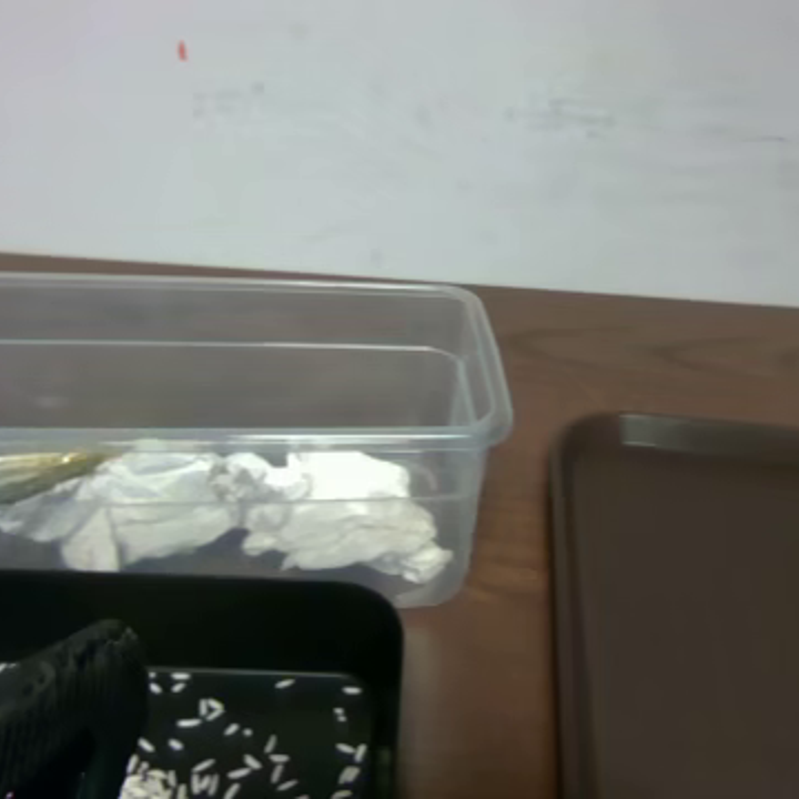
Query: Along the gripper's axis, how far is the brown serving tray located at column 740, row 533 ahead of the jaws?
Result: About 23.4 centimeters along the axis.
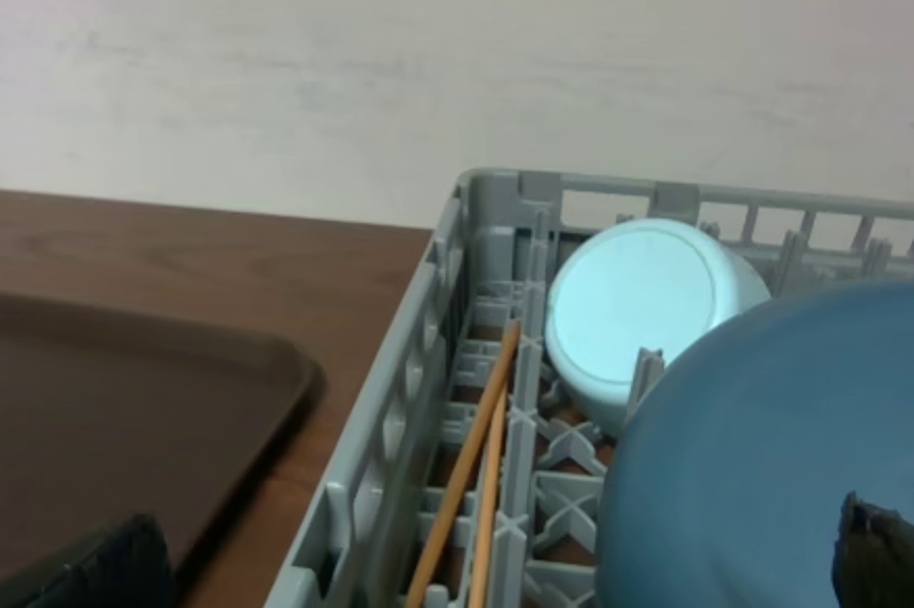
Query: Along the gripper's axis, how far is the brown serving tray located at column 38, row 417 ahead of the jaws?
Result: About 24.1 centimeters along the axis.
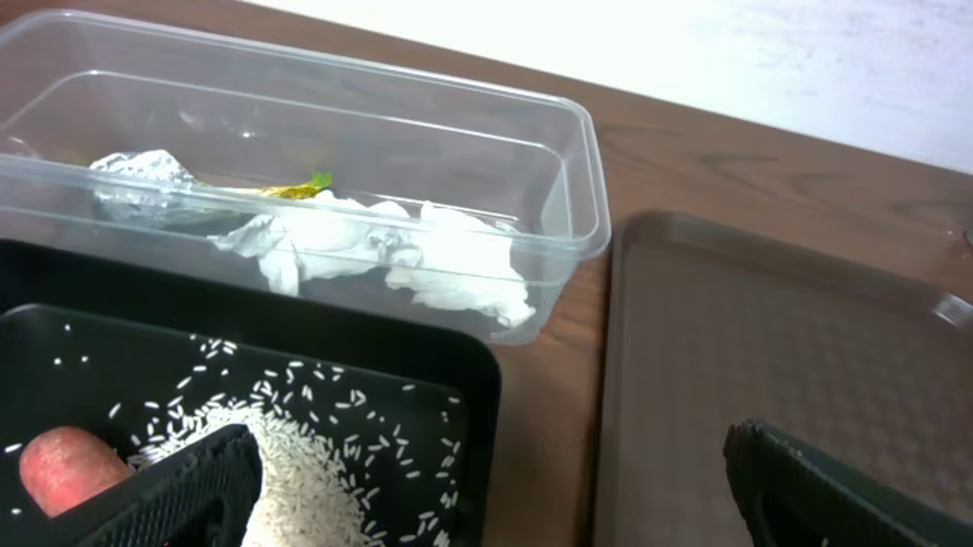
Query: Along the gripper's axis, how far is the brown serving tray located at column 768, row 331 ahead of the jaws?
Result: About 22.1 centimeters along the axis.
